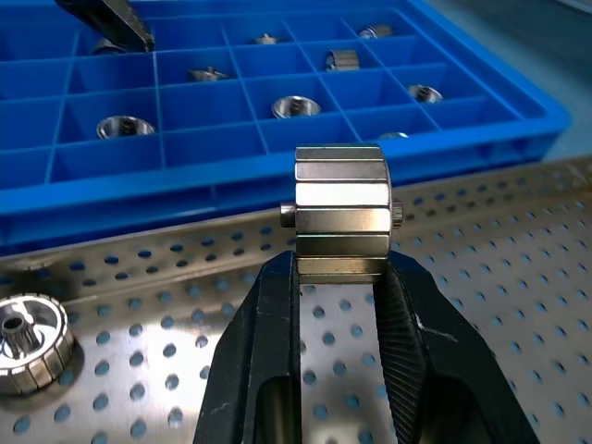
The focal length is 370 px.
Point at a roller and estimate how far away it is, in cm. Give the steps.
Location: (339, 213)
Edge pixels: (341, 145), (341, 282)
Apparent size = 282 − 145 = 137 px
Physical size ≈ 3.6 cm
Distance from the camera = focal length × physical size ÷ apparent size = 370 × 3.6 ÷ 137 = 9.7 cm
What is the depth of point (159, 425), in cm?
14.7
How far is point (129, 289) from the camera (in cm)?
18.3
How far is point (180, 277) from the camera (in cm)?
18.8
